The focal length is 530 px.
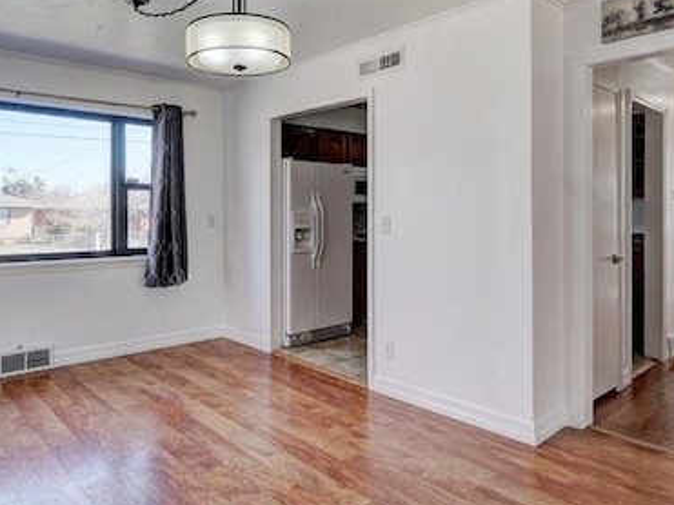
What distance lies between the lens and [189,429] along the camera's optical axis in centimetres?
322

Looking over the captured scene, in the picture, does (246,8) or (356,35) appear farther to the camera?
(356,35)

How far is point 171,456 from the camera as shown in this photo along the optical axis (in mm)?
2872

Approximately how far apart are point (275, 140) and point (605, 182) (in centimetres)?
268

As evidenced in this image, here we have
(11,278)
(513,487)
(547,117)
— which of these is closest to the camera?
(513,487)

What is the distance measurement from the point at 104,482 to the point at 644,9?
3.72 metres

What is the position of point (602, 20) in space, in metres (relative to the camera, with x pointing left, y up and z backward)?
(-1.50, 1.33, -3.14)

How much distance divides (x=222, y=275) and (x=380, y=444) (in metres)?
2.86

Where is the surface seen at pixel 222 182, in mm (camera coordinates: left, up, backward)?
(1189, 724, -5360)

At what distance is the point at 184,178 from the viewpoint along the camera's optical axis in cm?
495

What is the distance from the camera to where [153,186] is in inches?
186

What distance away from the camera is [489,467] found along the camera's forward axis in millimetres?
2869

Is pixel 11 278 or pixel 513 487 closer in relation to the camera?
pixel 513 487

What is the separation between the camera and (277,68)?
102 inches

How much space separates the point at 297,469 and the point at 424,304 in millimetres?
1400

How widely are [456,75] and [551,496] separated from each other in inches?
92.7

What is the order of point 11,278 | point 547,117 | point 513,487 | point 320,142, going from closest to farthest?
point 513,487 < point 547,117 < point 11,278 < point 320,142

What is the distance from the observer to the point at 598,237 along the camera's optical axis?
12.1ft

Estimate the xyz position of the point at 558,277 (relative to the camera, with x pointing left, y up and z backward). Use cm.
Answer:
(-131, -14, -337)

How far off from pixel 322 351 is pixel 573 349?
2256mm

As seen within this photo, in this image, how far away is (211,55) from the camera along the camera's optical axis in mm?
2352

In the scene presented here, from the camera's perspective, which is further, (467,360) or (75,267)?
(75,267)

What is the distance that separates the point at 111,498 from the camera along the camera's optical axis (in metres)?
2.44
